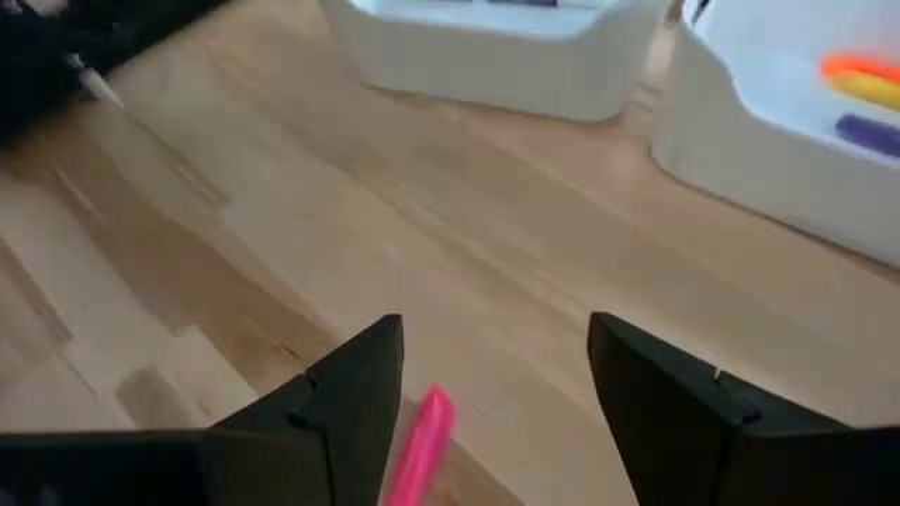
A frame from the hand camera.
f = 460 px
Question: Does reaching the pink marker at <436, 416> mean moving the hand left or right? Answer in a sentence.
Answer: The pink marker at <436, 416> lies to the gripper's left.

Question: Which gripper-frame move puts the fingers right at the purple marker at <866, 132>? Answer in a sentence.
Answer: Getting the fingertips onto the purple marker at <866, 132> requires moving 207 millimetres right, 32 millimetres up and 152 millimetres forward.

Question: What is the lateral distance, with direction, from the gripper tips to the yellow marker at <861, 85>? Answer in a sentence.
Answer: The arm's lateral step to align the jaws with the yellow marker at <861, 85> is 214 millimetres right.

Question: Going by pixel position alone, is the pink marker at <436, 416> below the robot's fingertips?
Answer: Yes.

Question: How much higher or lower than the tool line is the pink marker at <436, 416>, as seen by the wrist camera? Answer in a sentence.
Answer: To line the gripper up with the pink marker at <436, 416> in its own frame, it must move 71 millimetres down.

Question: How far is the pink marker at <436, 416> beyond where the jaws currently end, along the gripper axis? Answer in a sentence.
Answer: Moving straight along its axis, the tool tip reaches the level of the pink marker at <436, 416> after 55 millimetres.

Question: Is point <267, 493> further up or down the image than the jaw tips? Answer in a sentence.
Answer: Point <267, 493> is further down in the image.

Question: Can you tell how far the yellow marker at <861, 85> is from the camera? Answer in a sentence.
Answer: Looking through the camera, the yellow marker at <861, 85> is about 252 millimetres away.

